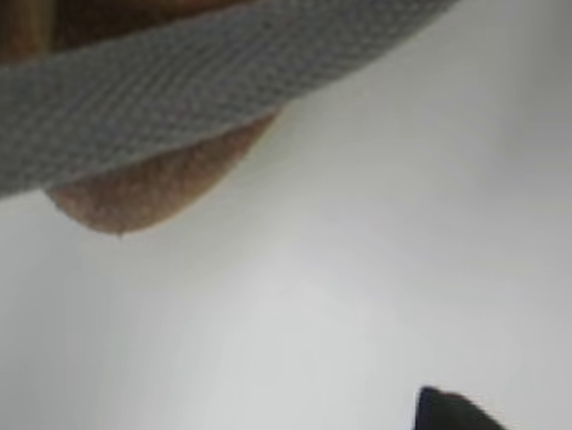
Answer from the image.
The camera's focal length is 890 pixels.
Out of the point at (480, 427) and the point at (447, 341), the one further from the camera is the point at (447, 341).
Seen from the camera, the point at (24, 321) lies at a depth of 22.3cm.
The estimated depth of the point at (489, 101) from the camera is 19.9cm.
